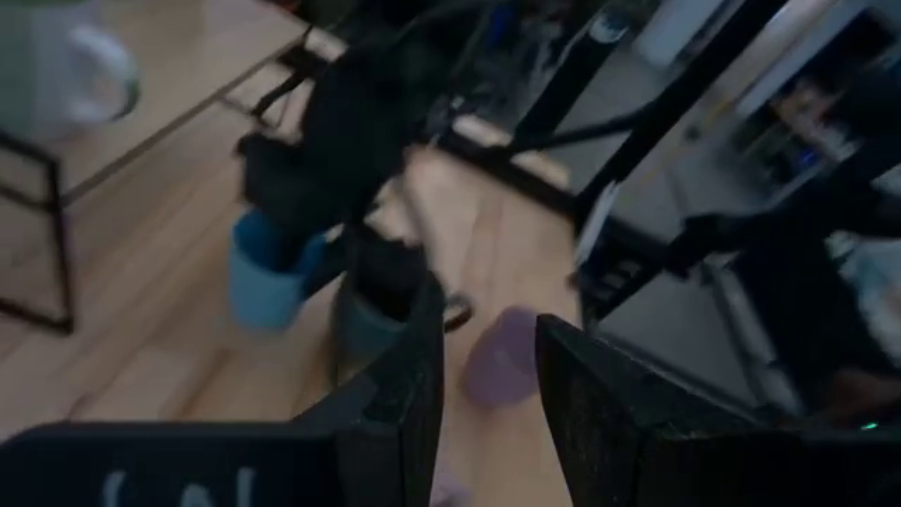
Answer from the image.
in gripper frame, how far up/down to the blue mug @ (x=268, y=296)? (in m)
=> The gripper should go 0.113 metres down.
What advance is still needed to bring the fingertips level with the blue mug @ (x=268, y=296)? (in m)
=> About 0.268 metres, forward only.
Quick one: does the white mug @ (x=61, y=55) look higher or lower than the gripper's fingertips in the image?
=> In the image, the white mug @ (x=61, y=55) appears higher than the gripper's fingertips.
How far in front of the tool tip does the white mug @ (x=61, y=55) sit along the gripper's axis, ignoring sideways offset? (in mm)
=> 181 millimetres from the fingertips.
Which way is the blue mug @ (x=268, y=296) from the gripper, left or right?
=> Confirmed: left.
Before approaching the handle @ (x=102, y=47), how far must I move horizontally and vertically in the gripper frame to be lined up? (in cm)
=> Shift 21.3 centimetres left and 8.1 centimetres up.
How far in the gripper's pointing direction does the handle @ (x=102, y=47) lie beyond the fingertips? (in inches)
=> 7.4 inches along the approach axis.
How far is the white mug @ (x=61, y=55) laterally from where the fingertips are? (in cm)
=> Best guess: 23.2 centimetres left.
